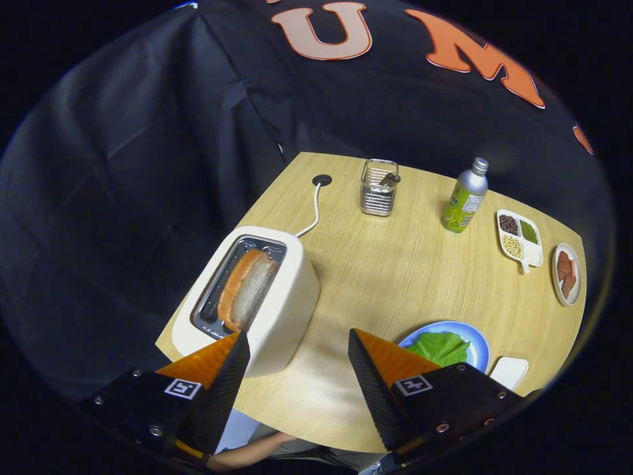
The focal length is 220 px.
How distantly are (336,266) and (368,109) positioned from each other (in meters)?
0.586

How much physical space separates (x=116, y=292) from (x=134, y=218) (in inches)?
11.48

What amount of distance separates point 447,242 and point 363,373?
1.343 ft

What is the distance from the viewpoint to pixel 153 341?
21.94 inches

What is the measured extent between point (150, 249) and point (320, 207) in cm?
59.1

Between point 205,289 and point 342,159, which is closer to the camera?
point 205,289

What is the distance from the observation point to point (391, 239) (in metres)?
0.439

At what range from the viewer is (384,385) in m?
0.069

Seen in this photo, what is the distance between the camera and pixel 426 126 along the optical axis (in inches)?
20.12

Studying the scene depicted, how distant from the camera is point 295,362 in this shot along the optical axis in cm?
30.9

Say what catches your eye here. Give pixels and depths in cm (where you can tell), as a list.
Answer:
- white toaster (287, 296): 23.0 cm
- wooden table (397, 278): 38.3 cm
- blue plate (481, 343)

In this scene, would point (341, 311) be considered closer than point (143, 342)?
Yes

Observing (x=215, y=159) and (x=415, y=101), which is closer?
(x=415, y=101)

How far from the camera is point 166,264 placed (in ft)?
2.116

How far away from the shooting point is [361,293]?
377 mm

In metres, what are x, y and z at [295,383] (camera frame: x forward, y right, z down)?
(0.283, -0.030, 0.280)

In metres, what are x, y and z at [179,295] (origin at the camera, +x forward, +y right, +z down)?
(0.696, -0.535, 0.260)

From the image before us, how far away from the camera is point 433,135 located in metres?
0.522
